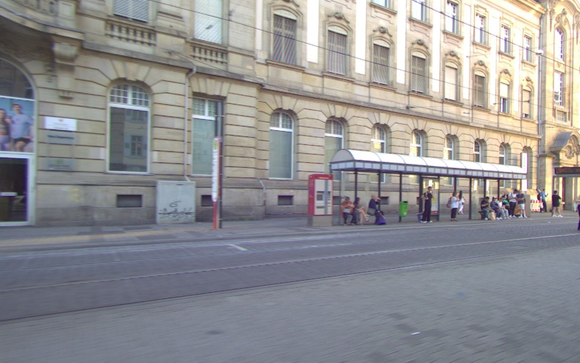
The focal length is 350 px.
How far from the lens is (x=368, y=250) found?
809 centimetres

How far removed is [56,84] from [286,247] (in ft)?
34.1

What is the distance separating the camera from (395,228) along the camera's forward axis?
1293cm

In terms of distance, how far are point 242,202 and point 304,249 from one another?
8.51 metres

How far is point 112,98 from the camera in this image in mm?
14304

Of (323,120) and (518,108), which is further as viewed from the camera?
(518,108)

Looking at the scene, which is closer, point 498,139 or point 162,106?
point 162,106

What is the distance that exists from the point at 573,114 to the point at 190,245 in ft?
129

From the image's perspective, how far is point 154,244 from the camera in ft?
28.7

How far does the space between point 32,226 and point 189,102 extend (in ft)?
23.9

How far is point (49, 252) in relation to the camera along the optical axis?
25.0ft

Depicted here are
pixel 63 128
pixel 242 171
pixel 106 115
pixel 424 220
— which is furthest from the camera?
pixel 242 171

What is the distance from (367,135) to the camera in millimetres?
21200

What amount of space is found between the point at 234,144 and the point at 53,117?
22.4ft

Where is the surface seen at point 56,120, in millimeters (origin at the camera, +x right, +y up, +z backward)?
(-8253, 2059, -12961)

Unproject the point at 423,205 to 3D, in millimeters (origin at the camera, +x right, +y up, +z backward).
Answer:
(6408, -1109, -16837)

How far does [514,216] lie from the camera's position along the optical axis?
1890 centimetres

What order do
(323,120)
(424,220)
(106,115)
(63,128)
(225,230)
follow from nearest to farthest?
(225,230) → (63,128) → (106,115) → (424,220) → (323,120)

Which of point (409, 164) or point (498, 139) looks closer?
point (409, 164)

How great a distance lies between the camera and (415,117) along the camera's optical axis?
23230mm

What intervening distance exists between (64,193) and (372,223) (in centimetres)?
1119

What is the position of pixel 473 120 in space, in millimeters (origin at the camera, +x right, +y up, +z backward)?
(13640, 4335, -25943)

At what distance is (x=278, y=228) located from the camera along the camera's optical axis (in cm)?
1163
